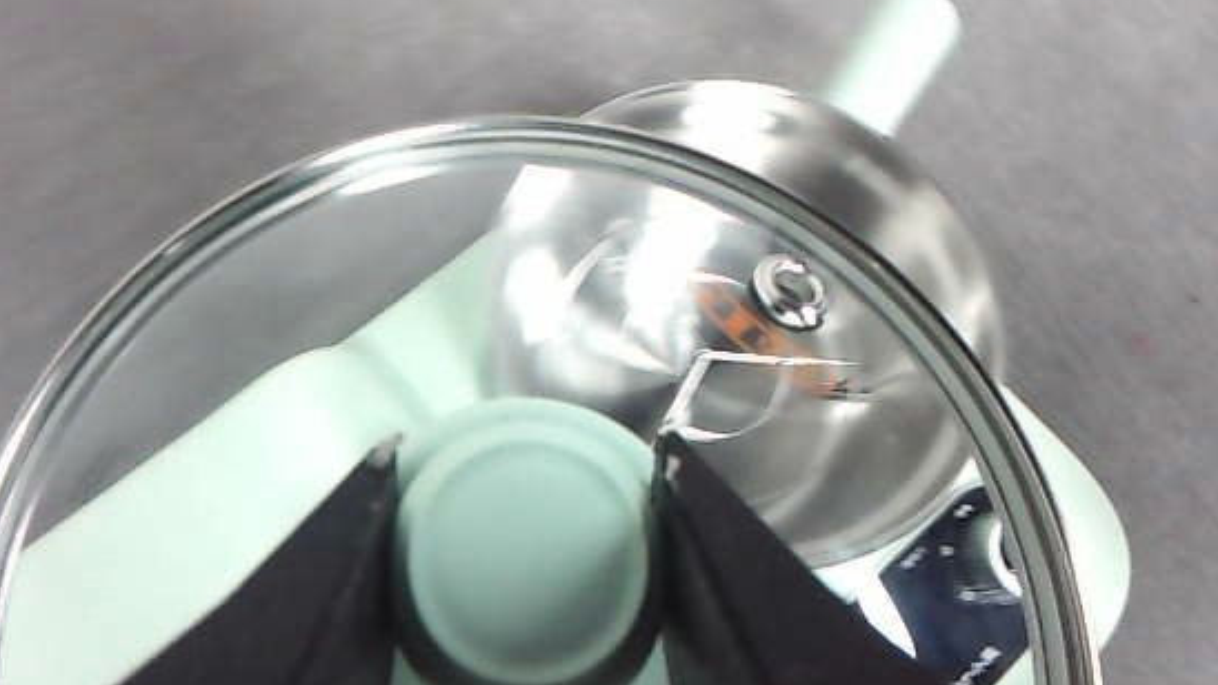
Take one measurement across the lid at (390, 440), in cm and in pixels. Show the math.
Physical span ≈ 14.8 cm
Endpoints: (7, 444), (1018, 435)
Span in the image = √((1018 - 7)² + (444 - 435)²) = 1011 px
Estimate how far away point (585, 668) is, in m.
0.098
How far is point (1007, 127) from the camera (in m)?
0.502
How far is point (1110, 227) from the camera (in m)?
0.483
